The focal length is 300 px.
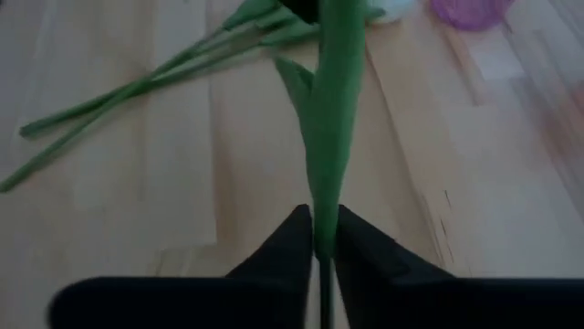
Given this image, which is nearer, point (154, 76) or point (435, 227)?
point (435, 227)

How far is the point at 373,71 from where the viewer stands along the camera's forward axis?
243 mm

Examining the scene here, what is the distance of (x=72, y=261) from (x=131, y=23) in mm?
197

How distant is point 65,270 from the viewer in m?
0.170

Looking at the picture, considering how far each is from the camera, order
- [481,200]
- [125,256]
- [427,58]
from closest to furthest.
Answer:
[125,256]
[481,200]
[427,58]

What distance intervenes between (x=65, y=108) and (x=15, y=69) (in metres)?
0.058

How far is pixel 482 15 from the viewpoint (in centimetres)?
26.0

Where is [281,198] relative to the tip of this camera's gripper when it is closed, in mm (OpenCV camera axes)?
(-19, 3, 85)

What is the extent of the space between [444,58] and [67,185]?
0.304m

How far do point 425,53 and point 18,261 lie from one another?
0.325 metres

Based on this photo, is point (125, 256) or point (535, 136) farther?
point (535, 136)

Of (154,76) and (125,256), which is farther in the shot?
(154,76)

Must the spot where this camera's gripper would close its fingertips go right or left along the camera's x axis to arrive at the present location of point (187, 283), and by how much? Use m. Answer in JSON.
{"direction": "left", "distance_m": 0.023}

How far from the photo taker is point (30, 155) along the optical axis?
198 millimetres

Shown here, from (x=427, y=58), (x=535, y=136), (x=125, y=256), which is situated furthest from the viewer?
(x=427, y=58)

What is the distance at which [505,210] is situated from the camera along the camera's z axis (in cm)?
19.8

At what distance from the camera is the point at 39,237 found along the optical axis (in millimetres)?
177

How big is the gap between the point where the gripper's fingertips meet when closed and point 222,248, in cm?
9.4

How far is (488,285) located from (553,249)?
0.703 feet

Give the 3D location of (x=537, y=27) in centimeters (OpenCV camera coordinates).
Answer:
(22.9, -13.0, 27.7)

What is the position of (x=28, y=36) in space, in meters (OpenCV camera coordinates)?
(-0.219, -0.106, 0.241)

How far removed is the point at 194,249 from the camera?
0.585ft

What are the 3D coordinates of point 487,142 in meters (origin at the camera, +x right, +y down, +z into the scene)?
(0.145, -0.018, 0.220)

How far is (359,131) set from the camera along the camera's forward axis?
21.8 cm

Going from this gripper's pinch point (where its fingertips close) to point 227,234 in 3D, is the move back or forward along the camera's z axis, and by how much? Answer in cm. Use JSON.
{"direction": "forward", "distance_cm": 7.4}

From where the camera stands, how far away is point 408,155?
0.695ft

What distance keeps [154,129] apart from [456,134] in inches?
8.76
